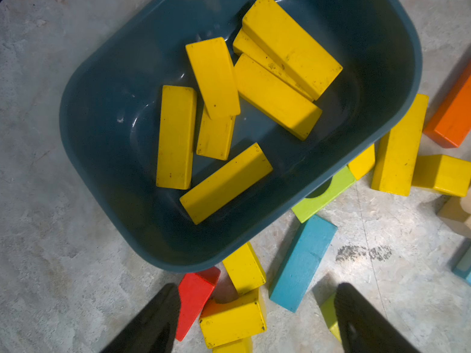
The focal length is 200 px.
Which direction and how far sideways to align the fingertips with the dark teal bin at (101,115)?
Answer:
It's 128 mm left.
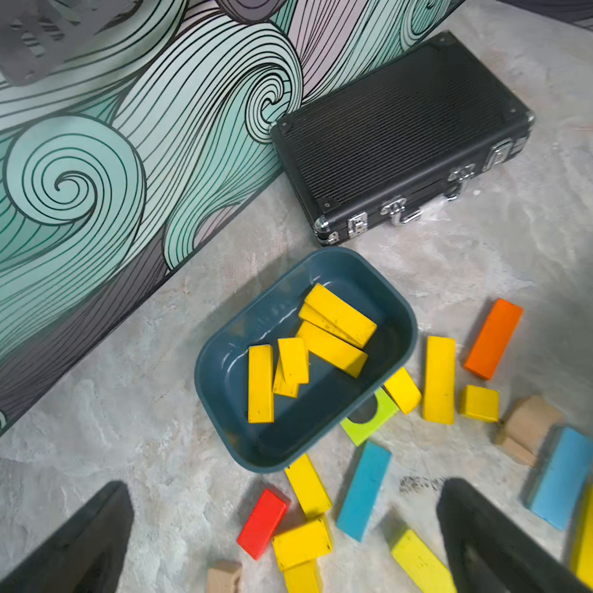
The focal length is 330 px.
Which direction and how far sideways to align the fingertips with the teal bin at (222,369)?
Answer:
It's 81 mm left.
